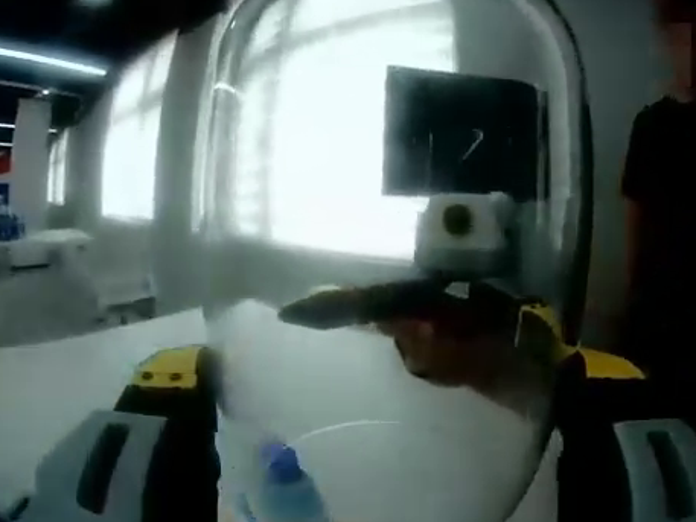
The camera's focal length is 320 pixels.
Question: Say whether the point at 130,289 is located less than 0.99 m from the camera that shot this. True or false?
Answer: false

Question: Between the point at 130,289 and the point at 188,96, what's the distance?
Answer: 1.61 m

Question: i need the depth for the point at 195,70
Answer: Looks like 2.16 m.

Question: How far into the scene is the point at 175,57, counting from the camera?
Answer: The point at 175,57 sits about 2.29 m away.

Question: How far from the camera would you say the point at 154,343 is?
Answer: The point at 154,343 sits about 0.81 m away.

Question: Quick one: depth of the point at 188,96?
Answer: Roughly 2.22 m.

